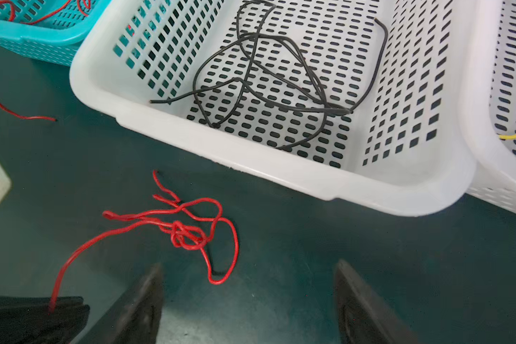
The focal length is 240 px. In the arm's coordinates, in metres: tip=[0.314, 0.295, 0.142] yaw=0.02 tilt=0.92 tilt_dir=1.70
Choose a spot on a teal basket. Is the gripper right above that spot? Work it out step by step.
Teal basket: pixel (5, 30)
Spot straight below the gripper: (264, 267)
Offset right in the image ≈ -0.206 m
Offset up in the image ≈ 0.170 m
Image right, in the arm's axes = (cos(yaw), sin(yaw)) = (cos(0.02), sin(0.02)) = (1.000, 0.020)
Image up, in the arm's axes = (-sin(yaw), cos(yaw)) = (-0.020, 1.000)
Move = offset right × image right + offset up × image up = -0.206 × (1.000, 0.020) + 0.170 × (-0.020, 1.000) = (-0.209, 0.166) m
Target = tip + move = (0.314, 0.295) + (-0.209, 0.166) = (0.105, 0.461) m
Length of the move = √((-0.209)² + 0.166²) = 0.267 m
Lined up (within 0.02 m)? 0.267 ≥ 0.02, so no
